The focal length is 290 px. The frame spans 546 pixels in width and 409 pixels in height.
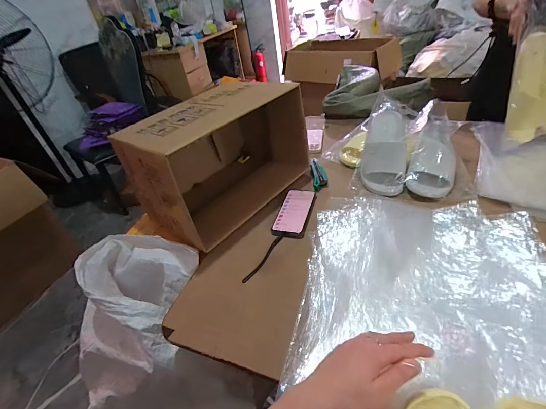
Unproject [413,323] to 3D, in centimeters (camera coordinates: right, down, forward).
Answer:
(21.1, 17.8, 43.8)

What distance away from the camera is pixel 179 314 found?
55.0 cm

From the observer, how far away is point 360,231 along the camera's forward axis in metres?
0.558

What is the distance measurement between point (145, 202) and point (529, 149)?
1.075 m

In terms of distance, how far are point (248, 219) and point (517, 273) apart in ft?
1.755

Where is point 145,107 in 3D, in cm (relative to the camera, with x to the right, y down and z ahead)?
(-87.6, -66.8, 200.5)

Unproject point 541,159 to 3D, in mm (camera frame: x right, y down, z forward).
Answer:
(707, -119, 772)

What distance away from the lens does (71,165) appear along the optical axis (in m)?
2.106

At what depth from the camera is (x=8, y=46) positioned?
1.737 metres

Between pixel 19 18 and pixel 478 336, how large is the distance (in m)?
2.832

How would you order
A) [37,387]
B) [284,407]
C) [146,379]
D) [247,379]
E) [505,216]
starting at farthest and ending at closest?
[37,387] → [146,379] → [247,379] → [505,216] → [284,407]

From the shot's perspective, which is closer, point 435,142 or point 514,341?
point 514,341

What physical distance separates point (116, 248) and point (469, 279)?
0.719m

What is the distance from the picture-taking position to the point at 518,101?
747 millimetres

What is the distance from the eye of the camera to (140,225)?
2.633 feet

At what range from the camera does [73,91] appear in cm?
220.1

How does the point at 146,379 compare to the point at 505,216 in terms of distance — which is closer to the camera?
the point at 505,216

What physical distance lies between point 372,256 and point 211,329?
31.7cm

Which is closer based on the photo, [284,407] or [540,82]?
[284,407]

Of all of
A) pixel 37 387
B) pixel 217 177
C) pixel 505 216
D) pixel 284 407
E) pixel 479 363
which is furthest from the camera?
pixel 37 387

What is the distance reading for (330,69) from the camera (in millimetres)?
2310

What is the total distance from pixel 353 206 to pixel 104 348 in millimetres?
612

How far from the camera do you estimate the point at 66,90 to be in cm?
212.4
